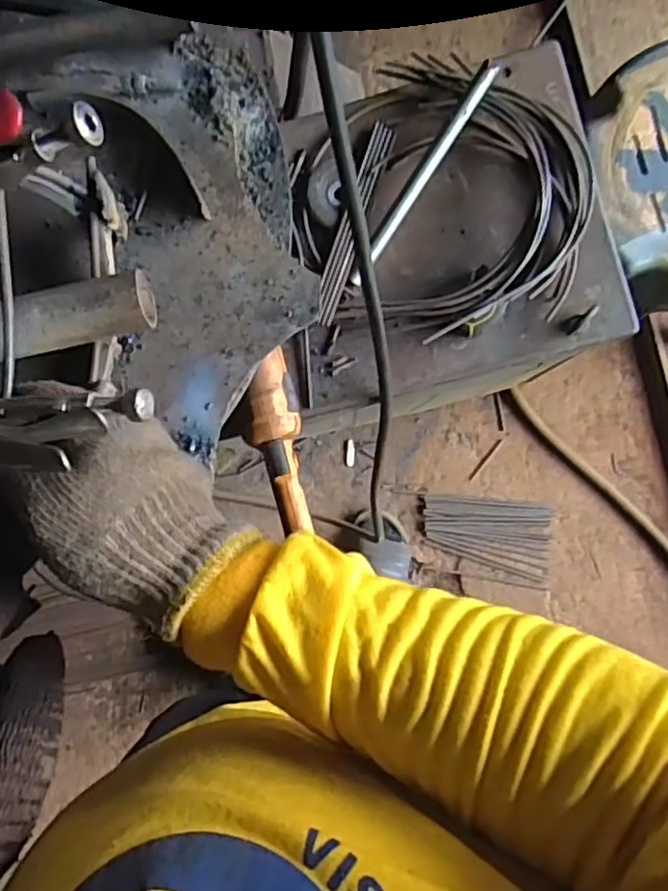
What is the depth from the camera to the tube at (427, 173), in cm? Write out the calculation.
Edges: (497, 59), (372, 253)
Actual size across the line of sight ≈ 23.5 cm
Size in pixels = sqrt((497 - 372)^2 + (253 - 59)^2) = 231 px
Focal length ≈ 670 px
Depth = focal length * actual size / size in pixels = 670 * 23.5 / 231 = 68.2 cm
